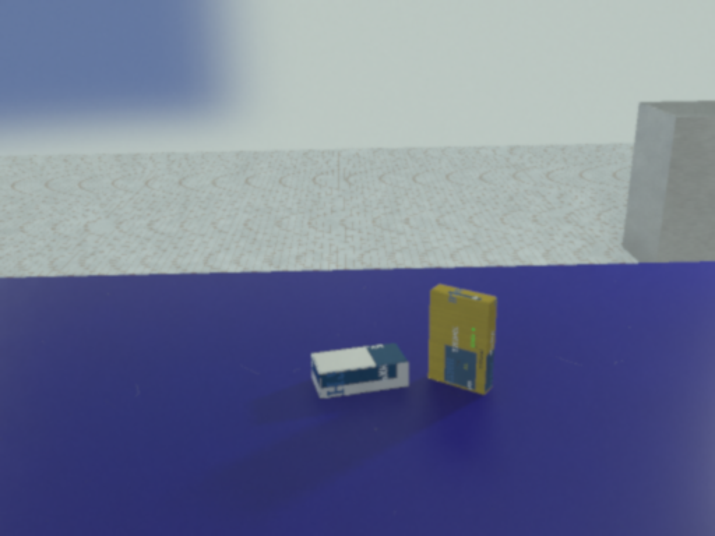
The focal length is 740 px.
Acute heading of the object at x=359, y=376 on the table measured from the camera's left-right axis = 14 deg
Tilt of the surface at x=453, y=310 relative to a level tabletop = 90 deg
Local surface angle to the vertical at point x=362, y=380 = 0 deg
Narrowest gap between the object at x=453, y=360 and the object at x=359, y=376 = 1.5 centimetres
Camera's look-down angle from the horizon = 21 deg
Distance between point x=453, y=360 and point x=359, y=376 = 5.9 centimetres
